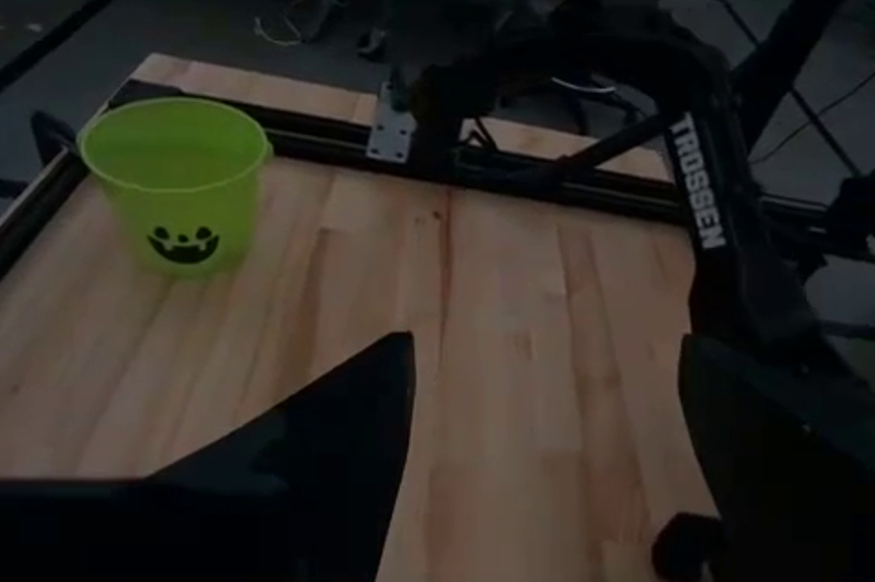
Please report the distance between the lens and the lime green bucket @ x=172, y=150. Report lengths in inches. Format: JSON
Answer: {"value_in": 22.8}
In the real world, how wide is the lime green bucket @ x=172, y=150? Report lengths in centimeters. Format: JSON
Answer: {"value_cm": 14.1}
